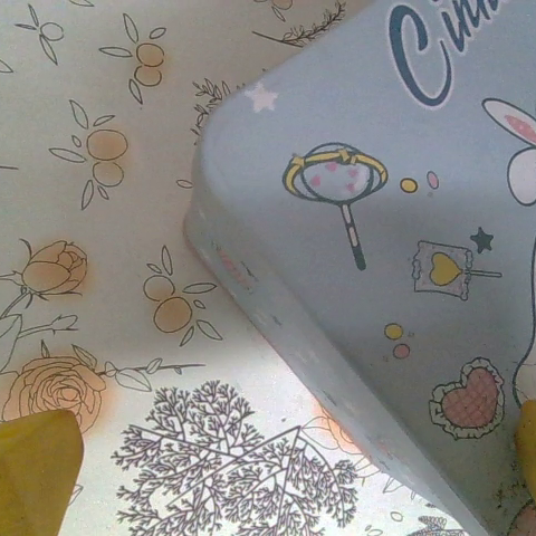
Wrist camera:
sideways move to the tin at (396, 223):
2.0 cm to the right
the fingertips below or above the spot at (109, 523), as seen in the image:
above
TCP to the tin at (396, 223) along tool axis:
1.4 cm
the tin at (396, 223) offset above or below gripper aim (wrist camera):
4.1 cm up
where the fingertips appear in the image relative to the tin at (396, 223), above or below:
below
